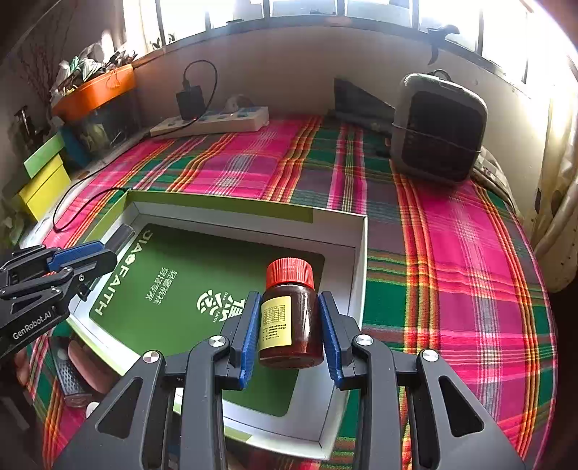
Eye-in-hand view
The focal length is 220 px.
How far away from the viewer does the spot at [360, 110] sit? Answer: 33.4 centimeters
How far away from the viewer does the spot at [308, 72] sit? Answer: 32.9 centimeters
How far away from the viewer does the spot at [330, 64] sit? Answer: 30.5 centimeters
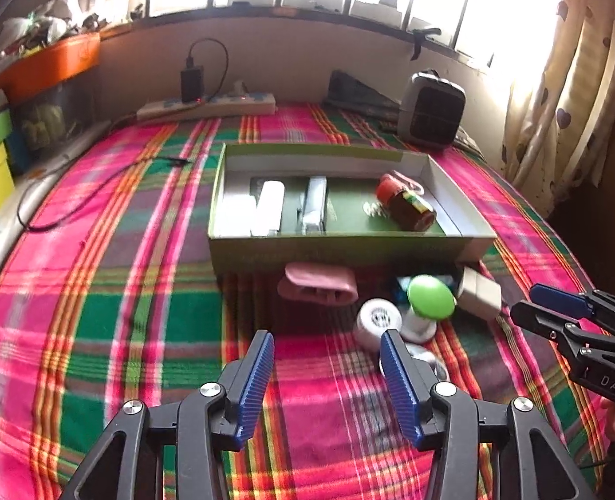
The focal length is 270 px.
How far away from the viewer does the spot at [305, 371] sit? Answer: 14.4 centimeters
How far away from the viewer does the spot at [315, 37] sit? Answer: 43.6 centimeters
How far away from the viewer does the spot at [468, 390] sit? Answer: 13.8 centimeters
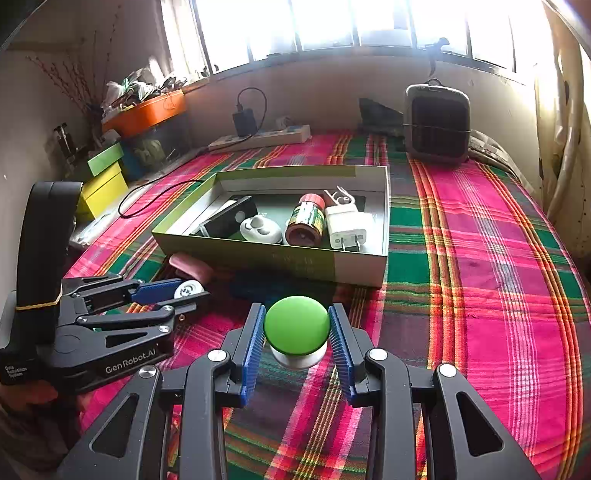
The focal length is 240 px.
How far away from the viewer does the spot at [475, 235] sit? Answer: 19.6 centimeters
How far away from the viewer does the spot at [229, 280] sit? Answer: 20.6 centimeters
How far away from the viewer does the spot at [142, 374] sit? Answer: 5.9 centimeters
